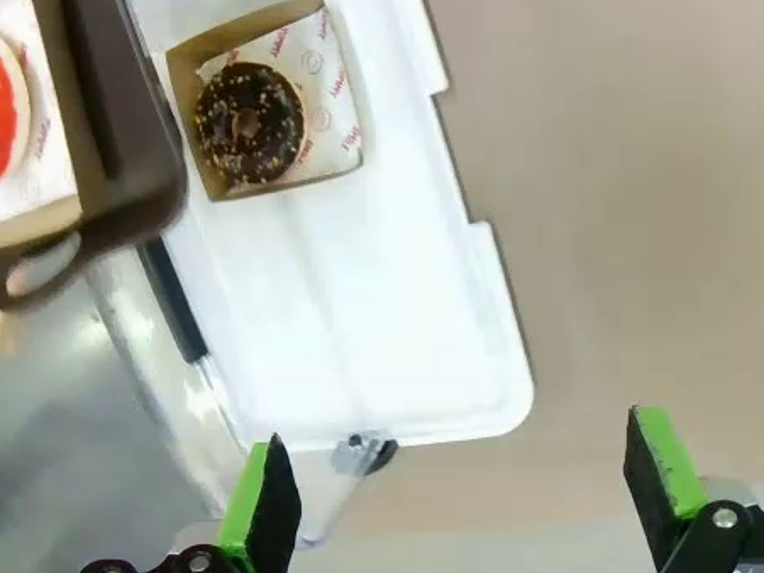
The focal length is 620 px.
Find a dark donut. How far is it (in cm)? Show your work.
Pixel: (251, 119)
Opposite edges: (249, 63), (249, 182)
Apparent size = 182 - 63 = 119 px
Physical size ≈ 9.2 cm
Depth = focal length * physical size / apparent size = 620 * 9.2 / 119 = 47.9 cm
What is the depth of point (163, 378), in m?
0.365
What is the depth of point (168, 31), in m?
0.456
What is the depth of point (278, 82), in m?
0.437
